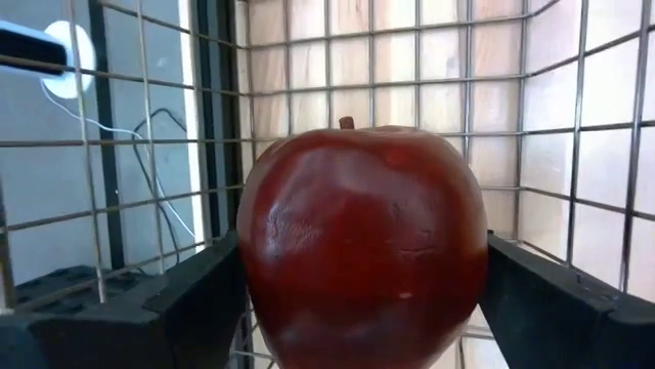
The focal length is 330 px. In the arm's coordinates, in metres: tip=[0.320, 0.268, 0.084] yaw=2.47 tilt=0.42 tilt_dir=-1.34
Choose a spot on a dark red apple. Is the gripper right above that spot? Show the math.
Dark red apple: pixel (364, 246)
Where the gripper would land: (361, 245)
Offset right in the picture ~ 0.010 m
Offset up in the picture ~ 0.009 m
Picture right, in the arm's axes = (cos(yaw), sin(yaw)) = (cos(2.47), sin(2.47)) = (-0.783, 0.622)
Picture up, in the arm's axes = (-sin(yaw), cos(yaw)) = (-0.622, -0.783)
Move = offset right * picture right + offset up * picture up = 0.010 * (-0.783, 0.622) + 0.009 * (-0.622, -0.783) = (-0.013, -0.001) m
Target = tip + move = (0.320, 0.268) + (-0.013, -0.001) = (0.307, 0.267) m
Length of the move = sqrt((-0.013)**2 + (-0.001)**2) = 0.013 m
Lined up (within 0.02 m)? 0.013 < 0.02, so yes
